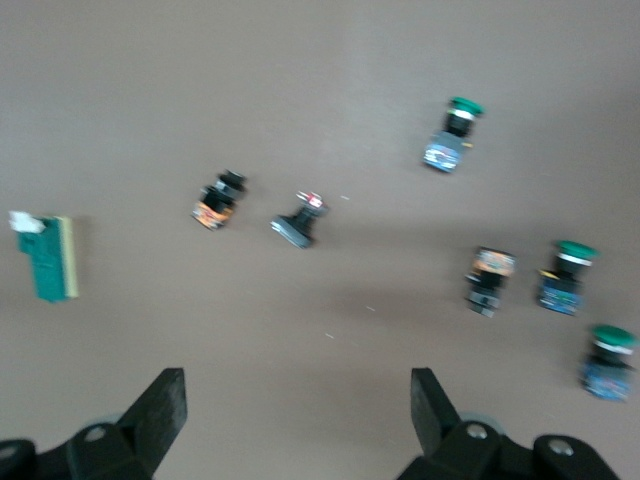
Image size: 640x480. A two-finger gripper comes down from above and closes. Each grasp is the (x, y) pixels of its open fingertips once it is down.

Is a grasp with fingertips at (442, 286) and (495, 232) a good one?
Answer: No

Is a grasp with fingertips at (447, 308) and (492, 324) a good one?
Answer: No

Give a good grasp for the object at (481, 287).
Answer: [[460, 270], [506, 286]]

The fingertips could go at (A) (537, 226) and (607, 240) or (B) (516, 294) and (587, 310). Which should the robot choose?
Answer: B

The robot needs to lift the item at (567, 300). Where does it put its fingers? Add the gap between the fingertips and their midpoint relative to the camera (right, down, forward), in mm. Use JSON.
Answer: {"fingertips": [[532, 267], [584, 281]], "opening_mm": 57, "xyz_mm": [270, 37, 438]}

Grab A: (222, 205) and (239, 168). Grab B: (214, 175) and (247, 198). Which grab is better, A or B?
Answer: B

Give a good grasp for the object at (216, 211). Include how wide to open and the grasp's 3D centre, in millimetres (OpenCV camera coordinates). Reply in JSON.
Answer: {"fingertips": [[197, 200], [233, 224]], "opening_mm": 57, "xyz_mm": [-141, -38, 508]}

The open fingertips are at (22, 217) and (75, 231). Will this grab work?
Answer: No

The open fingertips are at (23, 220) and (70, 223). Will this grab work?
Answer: No

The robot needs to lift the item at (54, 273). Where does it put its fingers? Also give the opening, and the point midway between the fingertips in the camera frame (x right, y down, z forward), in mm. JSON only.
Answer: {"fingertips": [[30, 263], [80, 267]], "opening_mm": 88, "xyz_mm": [-393, 35, 563]}

